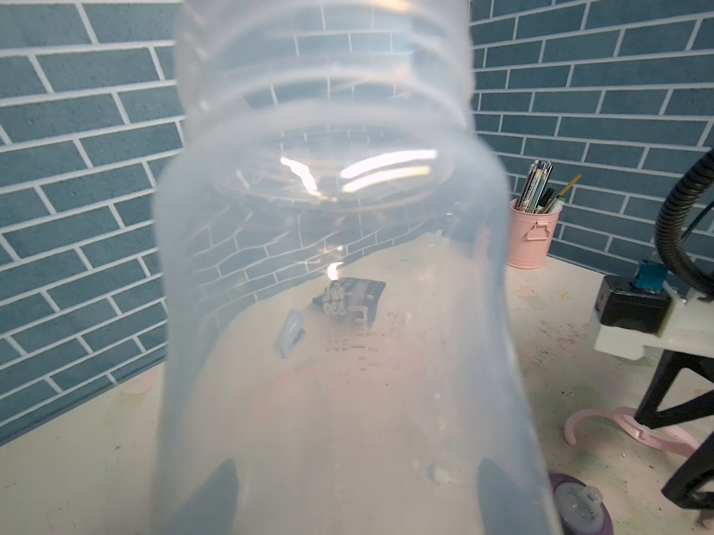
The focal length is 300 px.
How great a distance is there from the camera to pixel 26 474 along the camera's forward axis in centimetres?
36.6

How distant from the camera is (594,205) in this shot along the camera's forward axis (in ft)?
2.164

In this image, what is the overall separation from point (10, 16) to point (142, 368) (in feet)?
1.500

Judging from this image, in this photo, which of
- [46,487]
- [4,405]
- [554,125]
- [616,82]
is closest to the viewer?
[46,487]

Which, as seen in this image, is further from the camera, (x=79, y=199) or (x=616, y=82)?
(x=616, y=82)

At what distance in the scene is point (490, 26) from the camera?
689 mm

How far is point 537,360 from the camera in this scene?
448mm

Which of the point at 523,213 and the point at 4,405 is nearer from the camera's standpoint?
the point at 4,405

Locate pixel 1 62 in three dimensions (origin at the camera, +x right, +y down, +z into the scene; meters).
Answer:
(-0.378, -0.205, 0.328)

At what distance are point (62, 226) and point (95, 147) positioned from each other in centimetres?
10.8

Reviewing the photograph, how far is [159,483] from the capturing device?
30.8 centimetres

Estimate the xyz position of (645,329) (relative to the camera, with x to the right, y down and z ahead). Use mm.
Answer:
(192, 39, 200)

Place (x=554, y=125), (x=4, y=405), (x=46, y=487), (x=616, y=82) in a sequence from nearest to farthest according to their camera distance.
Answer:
(x=46, y=487), (x=4, y=405), (x=616, y=82), (x=554, y=125)

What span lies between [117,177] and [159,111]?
0.104m

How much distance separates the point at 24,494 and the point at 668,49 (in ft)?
3.599

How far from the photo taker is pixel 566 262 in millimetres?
671

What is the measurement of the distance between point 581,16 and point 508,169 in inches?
10.76

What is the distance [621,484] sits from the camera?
30.9cm

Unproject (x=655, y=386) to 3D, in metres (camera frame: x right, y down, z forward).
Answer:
(0.236, 0.088, 0.235)

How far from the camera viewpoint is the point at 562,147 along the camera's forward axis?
0.660 m

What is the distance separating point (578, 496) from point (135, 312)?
644 mm

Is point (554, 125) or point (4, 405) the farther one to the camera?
point (554, 125)

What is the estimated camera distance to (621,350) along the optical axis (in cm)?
21.0
